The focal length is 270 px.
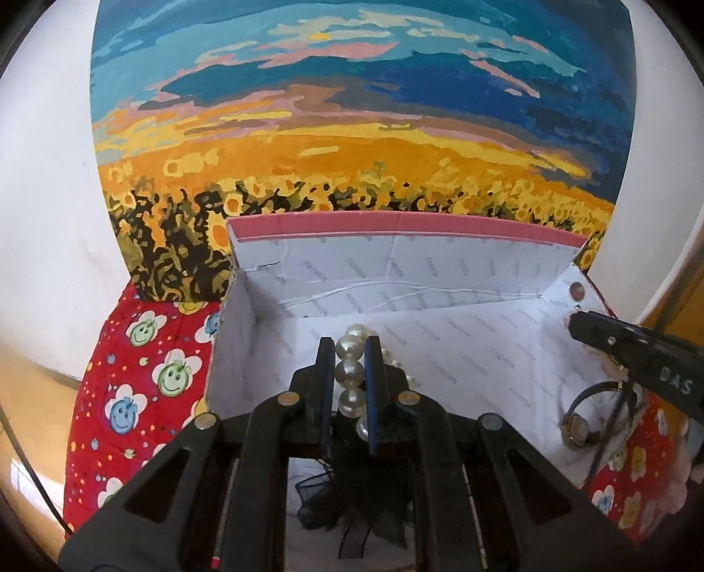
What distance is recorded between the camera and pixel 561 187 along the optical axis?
0.552ft

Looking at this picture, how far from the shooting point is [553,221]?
0.188 m

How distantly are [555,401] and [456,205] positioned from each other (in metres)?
0.169

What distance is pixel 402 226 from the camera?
149 mm

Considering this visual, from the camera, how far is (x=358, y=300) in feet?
0.642

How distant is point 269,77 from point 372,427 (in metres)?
0.170

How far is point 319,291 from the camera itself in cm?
18.5

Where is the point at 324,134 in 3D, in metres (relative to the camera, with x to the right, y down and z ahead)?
(-0.013, -0.085, 0.140)

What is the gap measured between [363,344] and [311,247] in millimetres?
65

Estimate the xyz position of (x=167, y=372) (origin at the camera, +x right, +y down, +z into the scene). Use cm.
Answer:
(-12.7, 6.5, 15.2)

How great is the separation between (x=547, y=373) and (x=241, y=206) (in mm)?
259

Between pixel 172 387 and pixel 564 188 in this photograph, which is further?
pixel 564 188

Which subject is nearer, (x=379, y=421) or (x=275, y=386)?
(x=379, y=421)

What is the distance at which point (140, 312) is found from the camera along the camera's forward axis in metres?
0.187

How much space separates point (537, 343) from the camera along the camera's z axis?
7.26 inches

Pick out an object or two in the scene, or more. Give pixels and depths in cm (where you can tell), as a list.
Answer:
- open white paper-lined box [396,263]: 17.4 cm
- sunflower painting [352,131]: 14.1 cm
- red smiley-flower cloth [145,374]: 14.7 cm
- wristwatch [577,427]

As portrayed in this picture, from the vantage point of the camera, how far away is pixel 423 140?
0.481 feet

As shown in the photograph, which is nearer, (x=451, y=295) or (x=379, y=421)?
(x=379, y=421)
